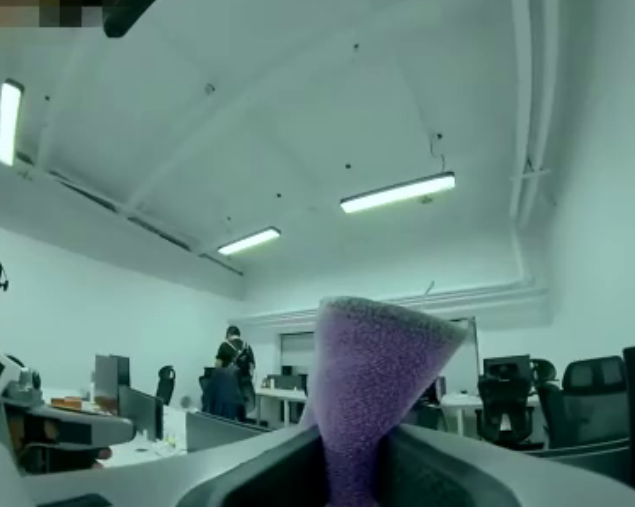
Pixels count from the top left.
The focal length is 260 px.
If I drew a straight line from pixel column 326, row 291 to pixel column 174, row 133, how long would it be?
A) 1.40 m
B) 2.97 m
B
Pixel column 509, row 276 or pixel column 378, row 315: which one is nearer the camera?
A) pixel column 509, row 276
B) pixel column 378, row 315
B
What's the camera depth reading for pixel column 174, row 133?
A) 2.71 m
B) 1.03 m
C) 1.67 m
A
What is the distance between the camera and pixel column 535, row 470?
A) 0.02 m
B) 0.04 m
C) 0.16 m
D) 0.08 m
B
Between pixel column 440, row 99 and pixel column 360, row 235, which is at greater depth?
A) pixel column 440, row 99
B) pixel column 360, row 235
B
